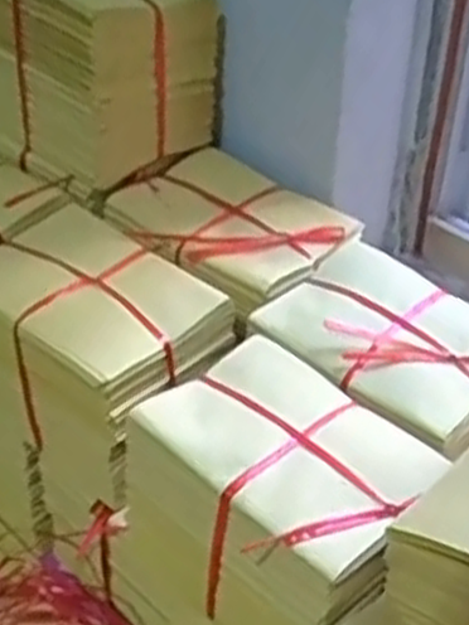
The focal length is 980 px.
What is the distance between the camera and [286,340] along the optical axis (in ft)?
2.091

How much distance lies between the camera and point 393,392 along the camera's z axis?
1.981ft

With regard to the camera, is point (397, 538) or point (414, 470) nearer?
point (397, 538)

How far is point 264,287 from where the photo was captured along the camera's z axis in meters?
0.693

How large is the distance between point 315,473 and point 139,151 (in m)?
0.326

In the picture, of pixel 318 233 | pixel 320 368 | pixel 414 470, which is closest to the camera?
pixel 414 470

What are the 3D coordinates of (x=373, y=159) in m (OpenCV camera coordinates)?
(0.120, -0.131, 0.849)

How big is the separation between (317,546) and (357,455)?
0.231ft

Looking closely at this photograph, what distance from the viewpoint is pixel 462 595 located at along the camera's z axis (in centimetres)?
47.9

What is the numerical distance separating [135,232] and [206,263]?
6.8cm

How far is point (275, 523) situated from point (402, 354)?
0.162 m

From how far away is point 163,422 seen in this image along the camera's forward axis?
0.565 m

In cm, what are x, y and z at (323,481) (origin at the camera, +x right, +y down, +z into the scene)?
(5.0, 9.5, 54.0)

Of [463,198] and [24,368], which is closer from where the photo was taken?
[24,368]

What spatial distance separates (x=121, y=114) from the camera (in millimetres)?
745

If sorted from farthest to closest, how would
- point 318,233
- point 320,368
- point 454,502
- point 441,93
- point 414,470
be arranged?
point 441,93, point 318,233, point 320,368, point 414,470, point 454,502

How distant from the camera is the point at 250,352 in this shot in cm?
62.7

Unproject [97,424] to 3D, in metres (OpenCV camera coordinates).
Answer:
(-0.088, 0.073, 0.637)

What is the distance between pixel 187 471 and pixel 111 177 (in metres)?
0.290

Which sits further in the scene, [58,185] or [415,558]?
[58,185]

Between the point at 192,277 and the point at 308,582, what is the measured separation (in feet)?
0.808

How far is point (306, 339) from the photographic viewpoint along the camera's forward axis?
2.087ft

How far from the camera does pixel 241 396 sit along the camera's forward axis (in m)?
0.588
